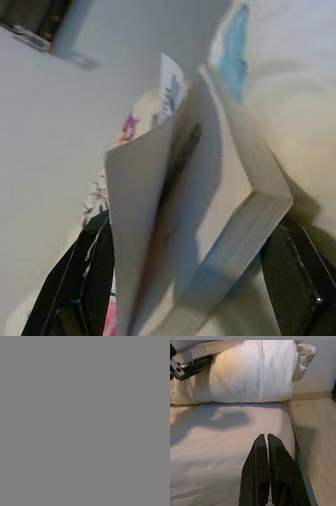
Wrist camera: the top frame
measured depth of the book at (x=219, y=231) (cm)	8.7
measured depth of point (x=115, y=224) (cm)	9.1
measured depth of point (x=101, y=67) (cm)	78.7
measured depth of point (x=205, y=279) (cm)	9.4
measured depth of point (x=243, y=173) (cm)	8.7
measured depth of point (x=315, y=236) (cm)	8.8
